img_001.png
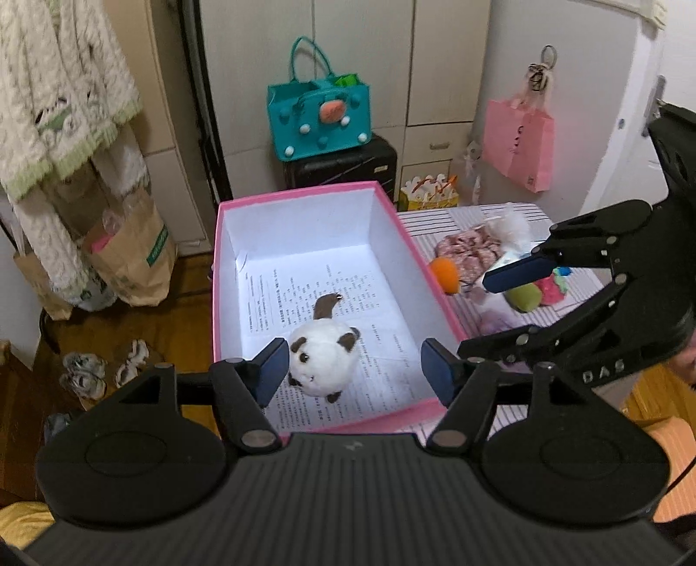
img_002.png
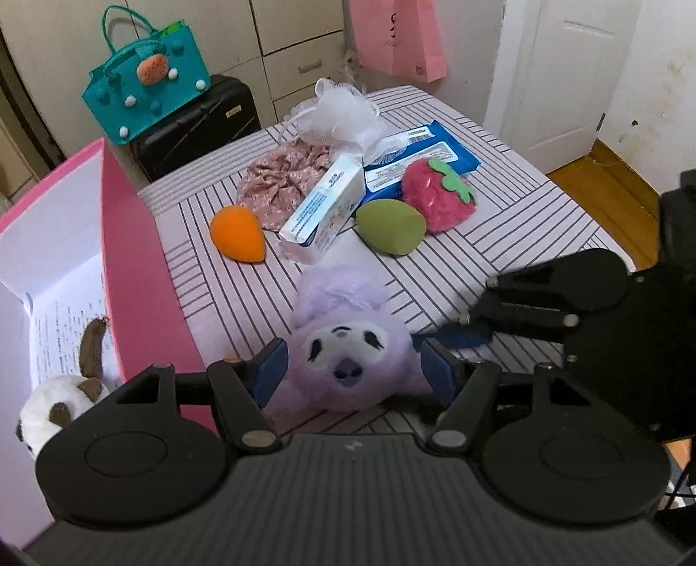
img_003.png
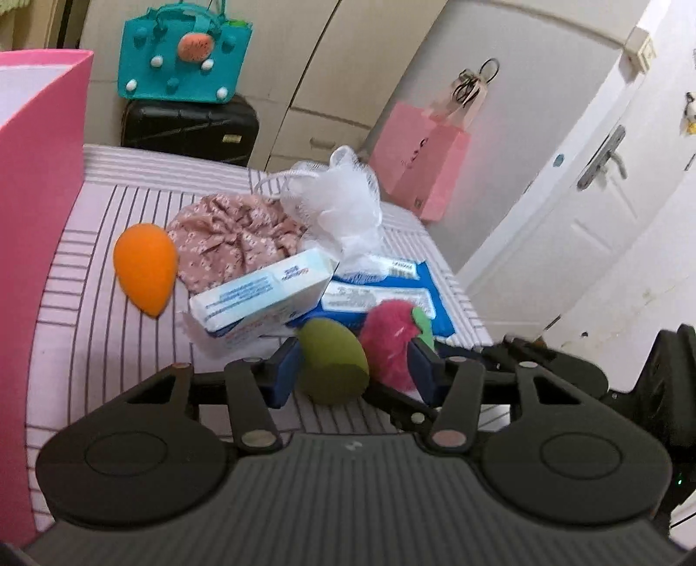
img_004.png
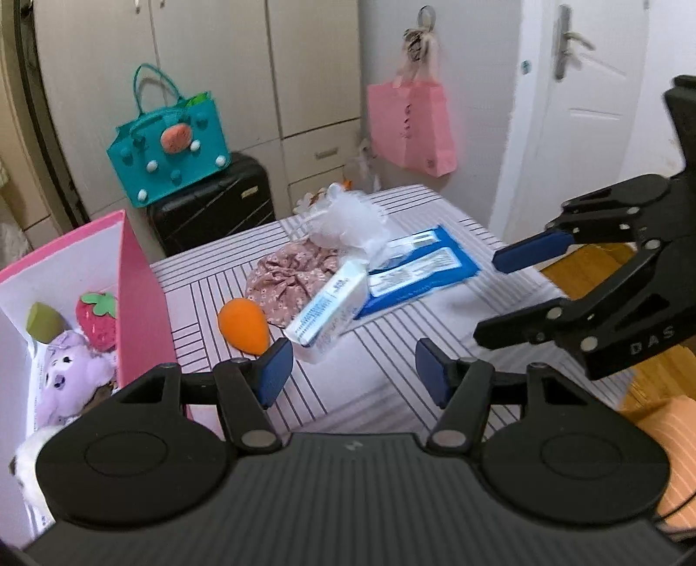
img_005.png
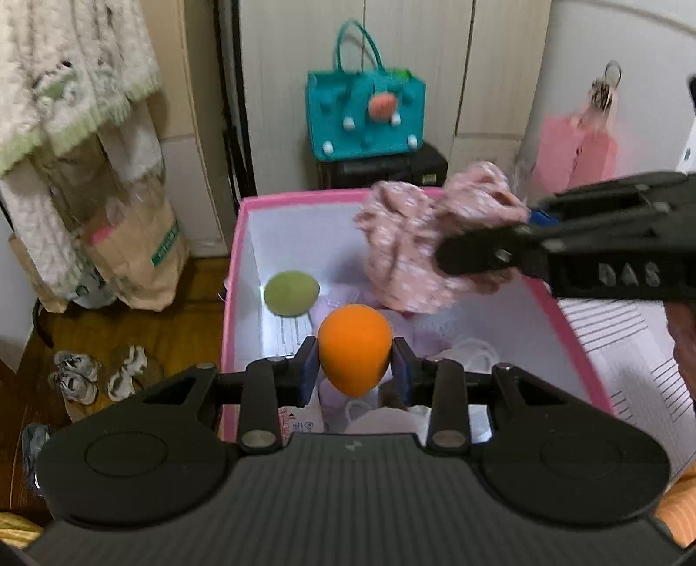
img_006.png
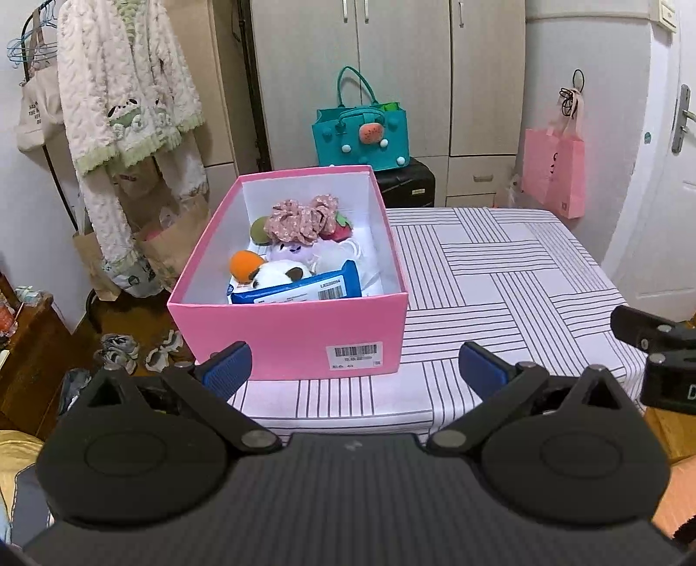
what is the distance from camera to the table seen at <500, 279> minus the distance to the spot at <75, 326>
roughly -26.0 inches
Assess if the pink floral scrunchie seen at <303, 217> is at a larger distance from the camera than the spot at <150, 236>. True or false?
false
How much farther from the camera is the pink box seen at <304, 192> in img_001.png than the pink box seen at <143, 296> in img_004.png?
6.9 inches
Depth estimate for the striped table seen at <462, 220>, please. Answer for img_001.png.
roughly 21.2 inches
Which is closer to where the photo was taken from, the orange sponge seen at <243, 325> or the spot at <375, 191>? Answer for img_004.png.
the orange sponge seen at <243, 325>
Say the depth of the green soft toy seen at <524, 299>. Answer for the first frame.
roughly 15.4 inches
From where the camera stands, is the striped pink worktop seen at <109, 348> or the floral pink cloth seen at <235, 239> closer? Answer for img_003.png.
the striped pink worktop
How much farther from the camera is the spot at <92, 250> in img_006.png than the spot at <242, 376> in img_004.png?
36.7 inches
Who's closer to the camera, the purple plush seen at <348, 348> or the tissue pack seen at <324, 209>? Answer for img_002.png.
the purple plush
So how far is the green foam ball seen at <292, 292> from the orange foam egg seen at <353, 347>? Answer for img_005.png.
roughly 5.8 inches
